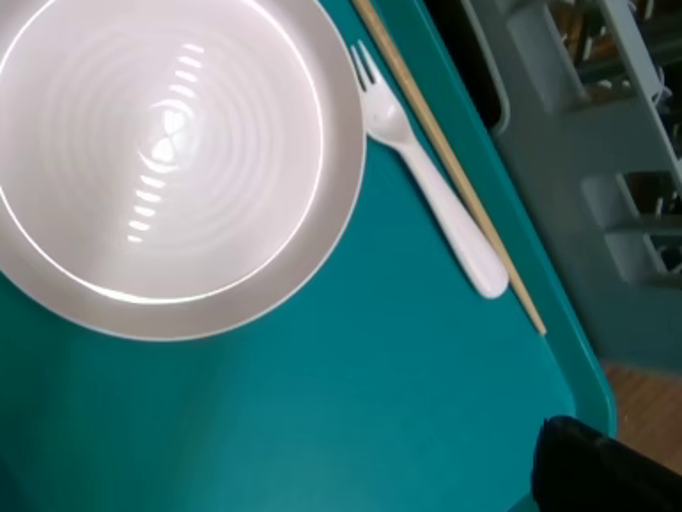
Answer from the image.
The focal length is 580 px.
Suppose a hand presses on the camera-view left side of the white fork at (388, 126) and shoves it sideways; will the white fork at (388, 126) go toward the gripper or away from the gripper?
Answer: away from the gripper
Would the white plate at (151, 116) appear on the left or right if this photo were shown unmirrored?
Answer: left
